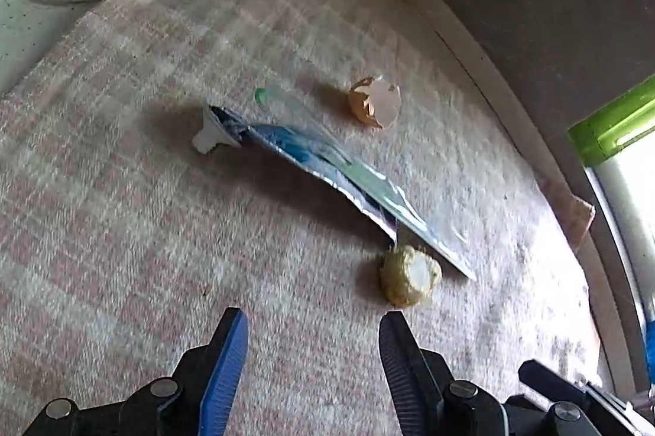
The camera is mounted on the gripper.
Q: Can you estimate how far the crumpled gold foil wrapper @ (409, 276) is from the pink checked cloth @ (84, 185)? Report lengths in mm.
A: roughly 188 millimetres
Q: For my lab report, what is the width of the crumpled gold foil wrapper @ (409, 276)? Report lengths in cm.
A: 3.9 centimetres, roughly.
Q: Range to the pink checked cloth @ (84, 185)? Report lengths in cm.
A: Roughly 14.9 centimetres.
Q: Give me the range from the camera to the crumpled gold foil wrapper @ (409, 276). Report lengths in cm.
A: The crumpled gold foil wrapper @ (409, 276) sits about 21.6 centimetres away.
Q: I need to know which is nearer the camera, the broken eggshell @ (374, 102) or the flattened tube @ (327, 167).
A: The flattened tube, it seems.
